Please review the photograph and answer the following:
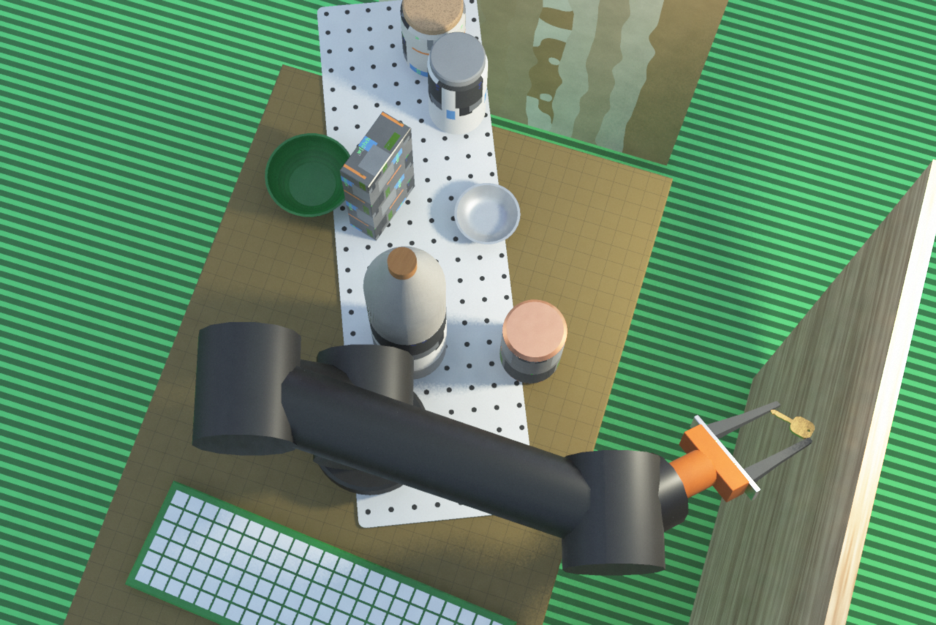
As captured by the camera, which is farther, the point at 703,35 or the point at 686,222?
the point at 686,222

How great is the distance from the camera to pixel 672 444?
2.453 m

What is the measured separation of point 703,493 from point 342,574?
3.201 ft

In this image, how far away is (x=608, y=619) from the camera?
7.755ft

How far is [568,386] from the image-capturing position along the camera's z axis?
170.6 centimetres

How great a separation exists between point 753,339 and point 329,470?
3.647 feet

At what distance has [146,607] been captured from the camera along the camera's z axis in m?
1.623

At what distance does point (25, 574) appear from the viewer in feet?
7.790

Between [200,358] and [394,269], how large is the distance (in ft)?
0.723

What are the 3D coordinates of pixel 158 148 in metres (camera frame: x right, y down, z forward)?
(-0.573, -0.304, 2.606)

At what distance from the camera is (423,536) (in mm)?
1651

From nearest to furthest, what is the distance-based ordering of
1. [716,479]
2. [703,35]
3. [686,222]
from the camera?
[716,479] < [703,35] < [686,222]

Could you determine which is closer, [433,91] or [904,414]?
[433,91]

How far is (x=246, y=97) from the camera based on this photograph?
8.654ft

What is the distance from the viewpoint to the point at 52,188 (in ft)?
8.463

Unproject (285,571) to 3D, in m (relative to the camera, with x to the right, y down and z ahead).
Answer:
(-0.210, 0.298, 1.620)

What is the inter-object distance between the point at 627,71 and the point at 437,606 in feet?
3.479

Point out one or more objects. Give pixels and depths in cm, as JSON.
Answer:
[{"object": "jar", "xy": [457, 83], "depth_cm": 166.0}, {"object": "bowl", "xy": [307, 174], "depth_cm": 177.6}]
